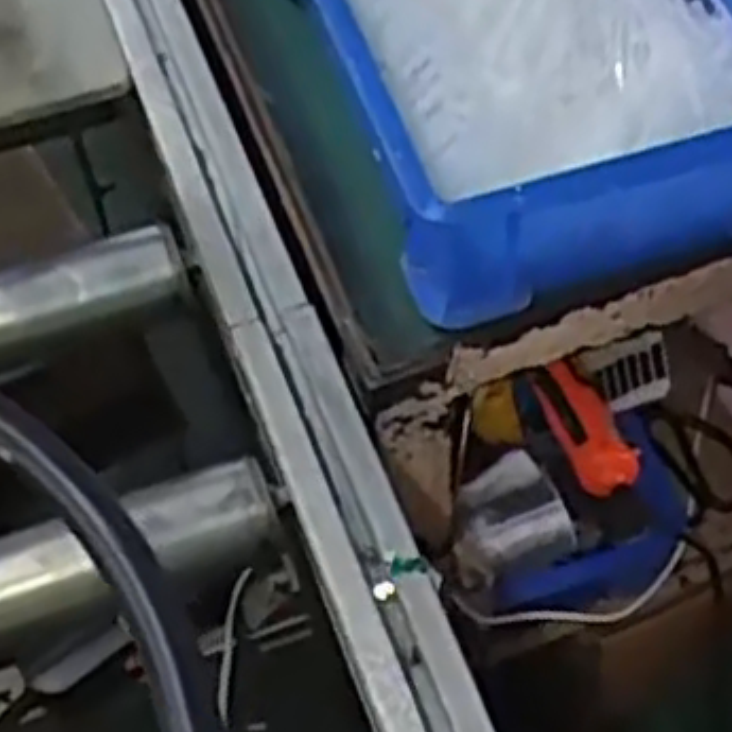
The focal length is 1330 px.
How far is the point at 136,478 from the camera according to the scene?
1199mm

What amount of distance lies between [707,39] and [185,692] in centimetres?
49.7

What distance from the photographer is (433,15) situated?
658 mm

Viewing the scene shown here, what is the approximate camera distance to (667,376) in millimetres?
910

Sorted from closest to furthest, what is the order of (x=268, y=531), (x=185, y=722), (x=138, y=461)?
(x=185, y=722) → (x=268, y=531) → (x=138, y=461)

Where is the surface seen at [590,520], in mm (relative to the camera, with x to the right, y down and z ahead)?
(159, 110, 929)

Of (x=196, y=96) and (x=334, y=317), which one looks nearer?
(x=334, y=317)

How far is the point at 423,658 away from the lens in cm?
53.5

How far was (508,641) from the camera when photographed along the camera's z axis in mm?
906

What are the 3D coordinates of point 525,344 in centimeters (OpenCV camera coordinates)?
(7.4, -1.0, 61.7)

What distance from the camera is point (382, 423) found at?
620 millimetres

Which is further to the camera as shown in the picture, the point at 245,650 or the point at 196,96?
the point at 245,650

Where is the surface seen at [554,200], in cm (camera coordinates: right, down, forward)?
(7.8, -6.8, 54.9)

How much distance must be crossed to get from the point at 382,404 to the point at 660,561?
14.63 inches

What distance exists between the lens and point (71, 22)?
0.78 m

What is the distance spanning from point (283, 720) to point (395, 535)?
32.7cm

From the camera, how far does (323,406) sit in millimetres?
607

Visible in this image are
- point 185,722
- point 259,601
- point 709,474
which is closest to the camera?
point 185,722

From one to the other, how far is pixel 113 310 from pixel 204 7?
7.71 inches

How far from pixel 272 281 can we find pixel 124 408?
541 millimetres

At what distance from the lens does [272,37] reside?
734 mm

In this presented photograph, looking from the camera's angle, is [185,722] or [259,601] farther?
[259,601]

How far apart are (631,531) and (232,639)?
28.6 centimetres
